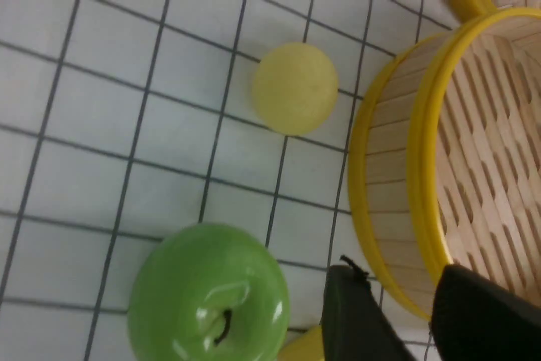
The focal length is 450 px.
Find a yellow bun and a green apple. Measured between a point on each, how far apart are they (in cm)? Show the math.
Yellow bun: pixel (293, 89), depth ~ 27.4 cm
Green apple: pixel (208, 296), depth ~ 19.6 cm
Offset in the image plane ~ 11.7 cm
Depth offset = 27.4 - 19.6 = 7.8 cm
Distance = sqrt(offset in the image plane**2 + depth offset**2) = sqrt(11.7**2 + 7.8**2) = 14.1 cm
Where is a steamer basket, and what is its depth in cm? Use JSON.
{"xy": [421, 150], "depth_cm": 25.7}
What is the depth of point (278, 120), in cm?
28.4
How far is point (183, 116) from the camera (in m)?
0.273
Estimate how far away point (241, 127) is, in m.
0.287
